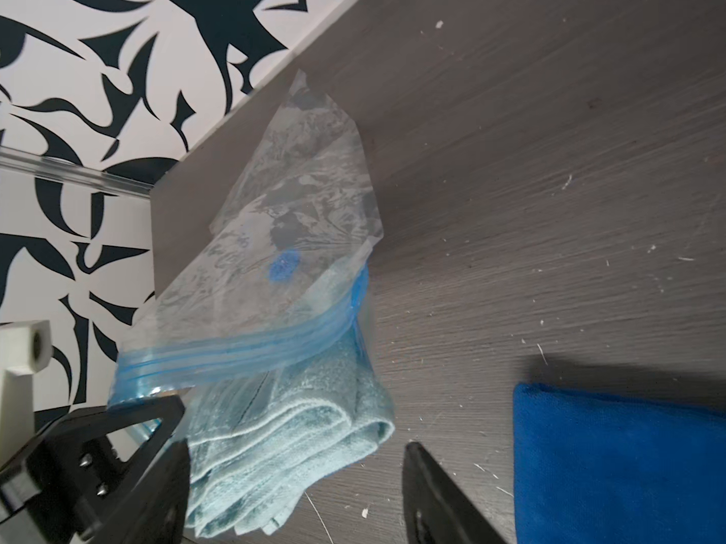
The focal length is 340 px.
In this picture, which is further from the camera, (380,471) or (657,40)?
(380,471)

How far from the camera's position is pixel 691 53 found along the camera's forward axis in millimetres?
286

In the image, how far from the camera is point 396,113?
1.348 ft

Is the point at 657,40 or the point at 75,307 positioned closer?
the point at 657,40

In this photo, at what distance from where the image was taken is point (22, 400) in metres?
0.19

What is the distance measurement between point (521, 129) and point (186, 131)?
2.024 ft

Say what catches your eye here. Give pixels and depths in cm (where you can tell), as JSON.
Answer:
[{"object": "clear bag", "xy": [294, 193]}, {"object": "towel", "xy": [294, 431], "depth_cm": 17.7}]

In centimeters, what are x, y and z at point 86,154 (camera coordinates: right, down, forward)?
(-60.0, -23.8, 63.9)

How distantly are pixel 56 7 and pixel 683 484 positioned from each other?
0.76m

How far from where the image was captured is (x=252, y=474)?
0.610 feet

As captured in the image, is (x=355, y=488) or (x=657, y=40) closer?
(x=657, y=40)

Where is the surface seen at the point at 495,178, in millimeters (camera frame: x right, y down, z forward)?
(121, -84, 351)

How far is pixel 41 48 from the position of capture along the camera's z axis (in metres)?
0.41

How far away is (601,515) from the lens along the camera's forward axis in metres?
0.27

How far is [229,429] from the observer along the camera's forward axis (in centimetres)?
17.3

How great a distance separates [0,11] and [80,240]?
43.2 cm

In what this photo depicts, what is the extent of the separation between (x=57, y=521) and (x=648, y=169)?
1.488 ft

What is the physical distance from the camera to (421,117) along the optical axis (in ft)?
1.29
